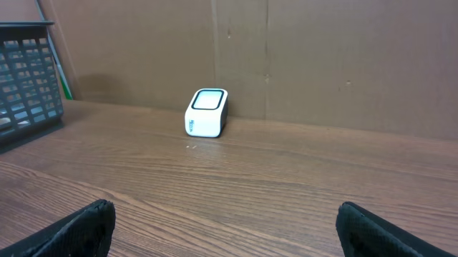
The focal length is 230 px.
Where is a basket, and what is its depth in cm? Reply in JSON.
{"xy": [31, 101], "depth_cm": 57.4}
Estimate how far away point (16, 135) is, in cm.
55.9
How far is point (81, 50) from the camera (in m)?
0.836
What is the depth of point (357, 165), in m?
0.433
